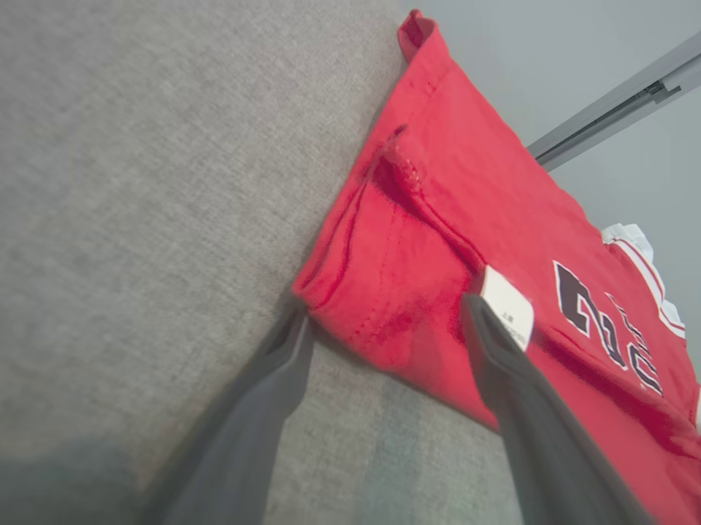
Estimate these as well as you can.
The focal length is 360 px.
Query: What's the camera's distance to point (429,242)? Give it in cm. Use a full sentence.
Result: Along the camera's viewing axis, point (429,242) is 12.9 cm out.
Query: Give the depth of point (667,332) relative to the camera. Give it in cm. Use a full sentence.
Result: Along the camera's viewing axis, point (667,332) is 29.7 cm out.
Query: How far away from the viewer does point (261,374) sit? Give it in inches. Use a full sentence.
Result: The camera is separated from point (261,374) by 3.0 in.
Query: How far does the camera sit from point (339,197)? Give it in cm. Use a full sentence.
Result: The distance between the lens and point (339,197) is 12.1 cm.
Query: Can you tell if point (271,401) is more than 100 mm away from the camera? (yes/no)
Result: No.
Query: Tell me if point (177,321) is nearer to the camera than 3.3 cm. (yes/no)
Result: No.
